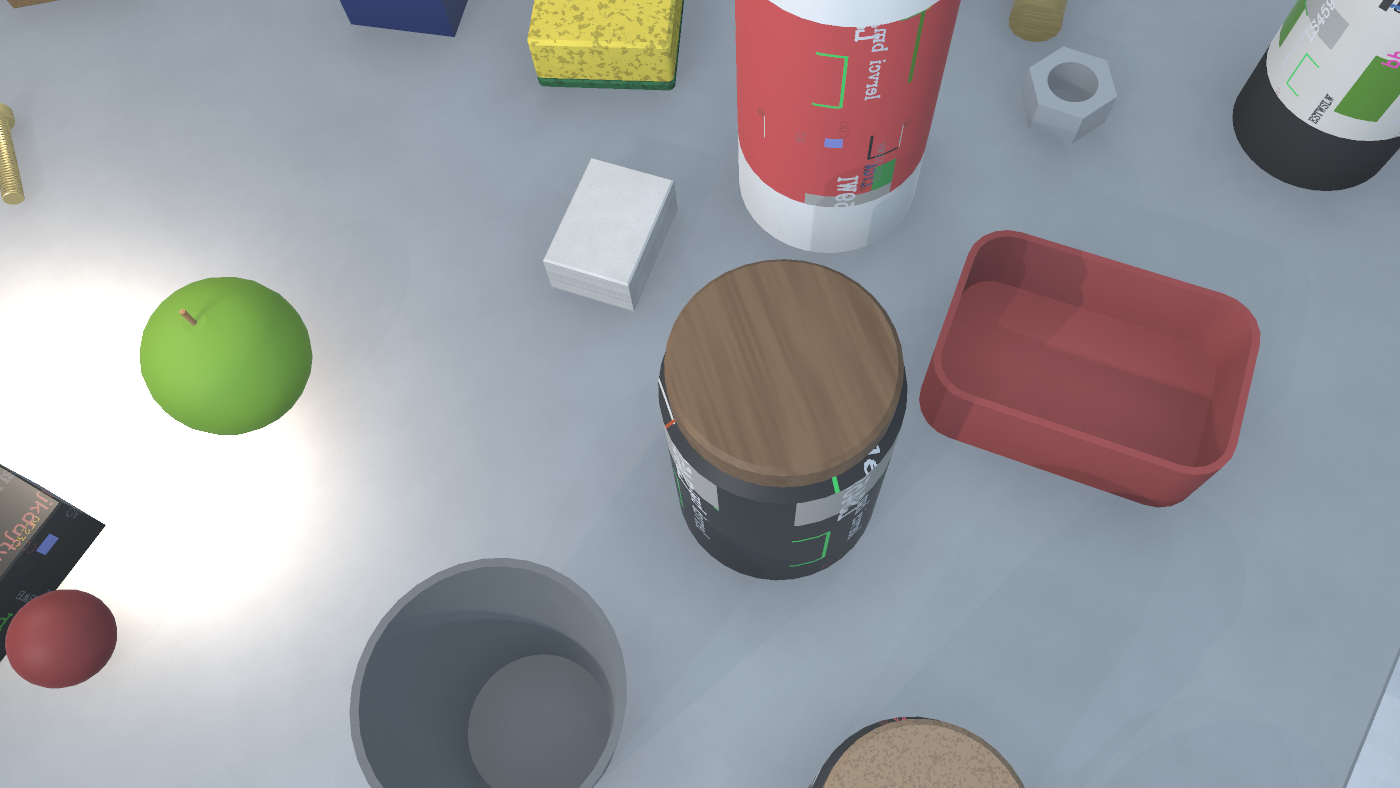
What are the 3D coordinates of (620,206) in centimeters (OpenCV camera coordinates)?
(-3.7, -8.8, 51.2)

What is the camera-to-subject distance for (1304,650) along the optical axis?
1.456ft

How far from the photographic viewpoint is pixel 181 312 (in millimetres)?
445

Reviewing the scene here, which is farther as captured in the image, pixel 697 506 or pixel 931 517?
pixel 931 517

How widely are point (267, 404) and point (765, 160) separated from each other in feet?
0.789

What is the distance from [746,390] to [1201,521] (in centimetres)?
23.4

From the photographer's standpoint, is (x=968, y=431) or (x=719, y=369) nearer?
(x=719, y=369)

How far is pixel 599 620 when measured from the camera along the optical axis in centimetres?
36.5

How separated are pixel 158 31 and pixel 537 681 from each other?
16.66 inches

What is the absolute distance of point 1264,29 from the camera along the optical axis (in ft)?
1.866

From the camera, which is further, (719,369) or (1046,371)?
(1046,371)

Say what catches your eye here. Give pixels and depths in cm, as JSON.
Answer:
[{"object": "nut", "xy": [1072, 78], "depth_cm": 55.1}, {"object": "ball", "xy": [61, 638], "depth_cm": 43.2}]

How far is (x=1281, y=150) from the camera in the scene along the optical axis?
519 millimetres

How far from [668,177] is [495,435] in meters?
0.158

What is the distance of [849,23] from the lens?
384mm

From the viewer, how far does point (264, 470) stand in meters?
0.496

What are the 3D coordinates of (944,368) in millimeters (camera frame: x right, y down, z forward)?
(111, -12, 497)

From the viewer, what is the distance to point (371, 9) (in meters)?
0.583
